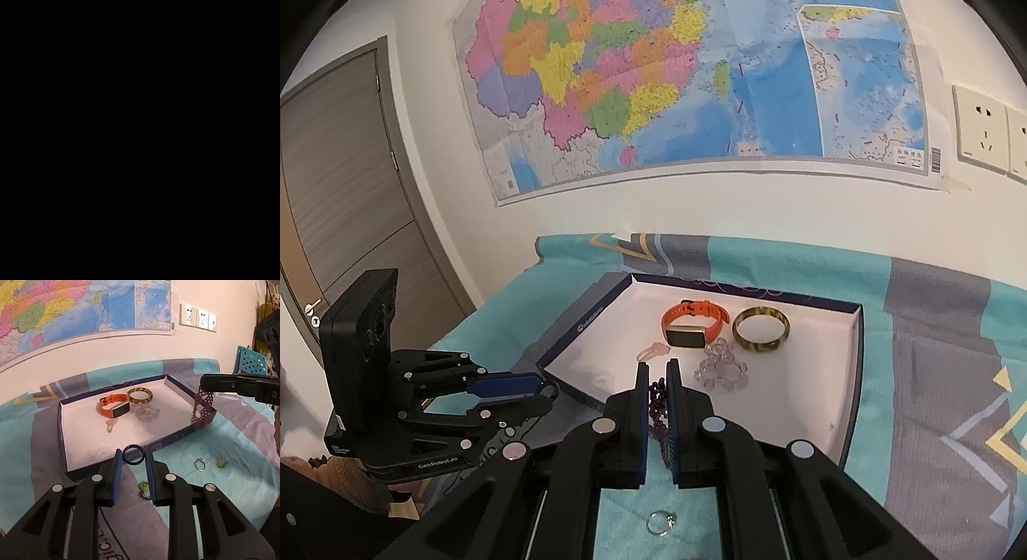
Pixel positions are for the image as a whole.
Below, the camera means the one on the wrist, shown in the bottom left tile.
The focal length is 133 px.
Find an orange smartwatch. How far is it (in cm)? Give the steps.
Location: (113, 407)
Opposite edges: (100, 411), (129, 401)
Span in pixels = sqrt((129 - 100)^2 + (411 - 401)^2) = 31 px
Physical span ≈ 6.3 cm
Depth = focal length * physical span / span in pixels = 133 * 6.3 / 31 = 27.0 cm
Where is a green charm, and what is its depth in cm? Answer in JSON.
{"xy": [144, 487], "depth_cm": 15.9}
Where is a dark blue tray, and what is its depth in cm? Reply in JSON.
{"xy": [62, 430], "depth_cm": 21.7}
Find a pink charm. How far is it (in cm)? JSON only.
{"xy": [111, 425], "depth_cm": 24.8}
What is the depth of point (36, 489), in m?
0.146
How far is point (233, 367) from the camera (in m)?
0.673
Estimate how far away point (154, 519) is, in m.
0.130
